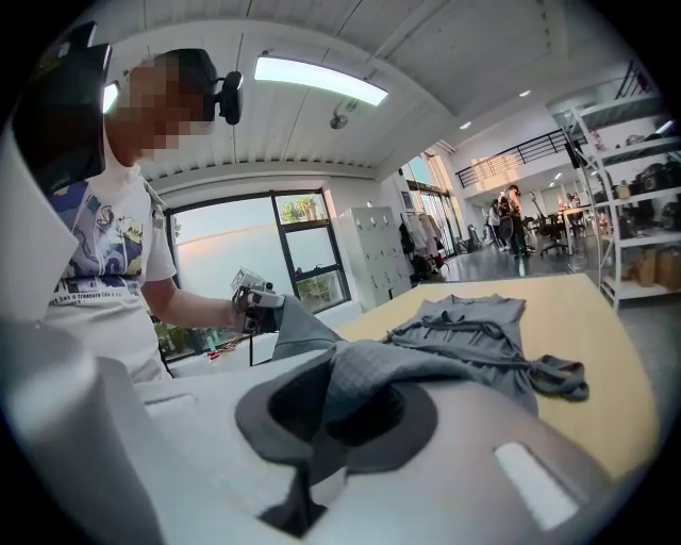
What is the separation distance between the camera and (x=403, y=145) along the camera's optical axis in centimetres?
236.3

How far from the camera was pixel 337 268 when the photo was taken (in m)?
2.92

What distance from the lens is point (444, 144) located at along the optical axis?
15.884 feet

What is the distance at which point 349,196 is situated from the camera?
283.6cm

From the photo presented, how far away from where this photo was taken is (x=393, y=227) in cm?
268.5

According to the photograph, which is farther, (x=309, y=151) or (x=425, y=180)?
(x=425, y=180)

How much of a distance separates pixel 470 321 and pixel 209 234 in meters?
2.96

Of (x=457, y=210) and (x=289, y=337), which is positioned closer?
(x=289, y=337)

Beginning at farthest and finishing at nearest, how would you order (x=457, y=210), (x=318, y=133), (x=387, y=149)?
(x=457, y=210) > (x=387, y=149) > (x=318, y=133)

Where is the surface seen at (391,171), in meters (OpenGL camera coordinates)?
(0.996, 2.075, -2.904)

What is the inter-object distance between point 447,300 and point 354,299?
7.296ft

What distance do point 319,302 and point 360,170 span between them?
2.69 m

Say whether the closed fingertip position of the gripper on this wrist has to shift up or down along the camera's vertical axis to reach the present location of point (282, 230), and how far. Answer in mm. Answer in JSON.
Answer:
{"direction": "up", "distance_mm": 738}

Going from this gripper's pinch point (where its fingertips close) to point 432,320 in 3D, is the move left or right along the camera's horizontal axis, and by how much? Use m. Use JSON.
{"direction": "right", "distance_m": 0.311}

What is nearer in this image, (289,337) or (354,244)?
(289,337)

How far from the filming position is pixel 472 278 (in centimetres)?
245.0

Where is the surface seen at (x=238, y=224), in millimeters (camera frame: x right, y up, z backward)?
(-1616, 761, -2191)

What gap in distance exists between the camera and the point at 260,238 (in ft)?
7.63

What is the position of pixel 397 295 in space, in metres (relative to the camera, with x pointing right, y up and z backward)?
(0.911, -0.376, -2.571)

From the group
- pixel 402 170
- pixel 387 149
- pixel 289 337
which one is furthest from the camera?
pixel 402 170

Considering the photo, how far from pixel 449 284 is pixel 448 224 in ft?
18.27

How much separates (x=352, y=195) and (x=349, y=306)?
204.7cm

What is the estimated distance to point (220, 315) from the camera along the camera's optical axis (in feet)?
1.15

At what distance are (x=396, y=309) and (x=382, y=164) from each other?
3304 mm

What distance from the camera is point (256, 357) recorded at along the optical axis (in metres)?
1.89

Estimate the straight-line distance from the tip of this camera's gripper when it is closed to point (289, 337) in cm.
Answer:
20.3

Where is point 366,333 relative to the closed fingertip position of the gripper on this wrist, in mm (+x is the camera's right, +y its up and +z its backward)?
(104, -193, -514)
